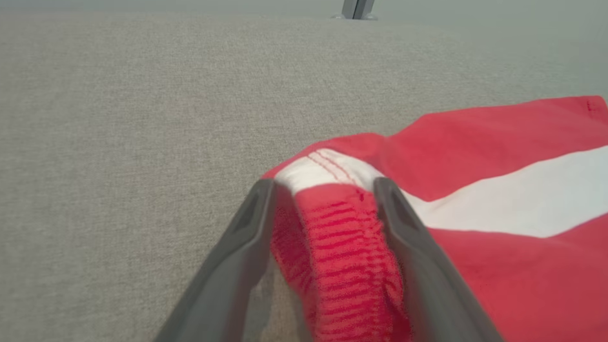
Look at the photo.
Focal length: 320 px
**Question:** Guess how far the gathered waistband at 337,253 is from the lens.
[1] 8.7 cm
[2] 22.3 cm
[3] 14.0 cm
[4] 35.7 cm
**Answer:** 1

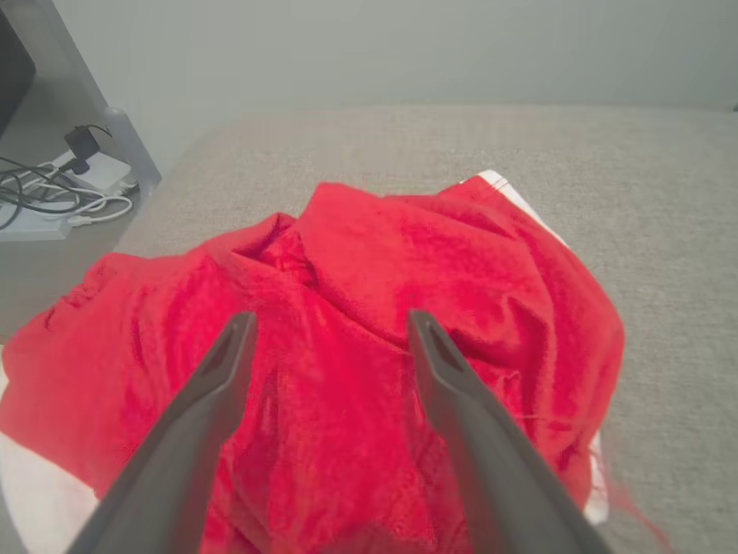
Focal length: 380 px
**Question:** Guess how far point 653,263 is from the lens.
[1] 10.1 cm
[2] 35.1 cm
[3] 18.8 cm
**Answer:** 3

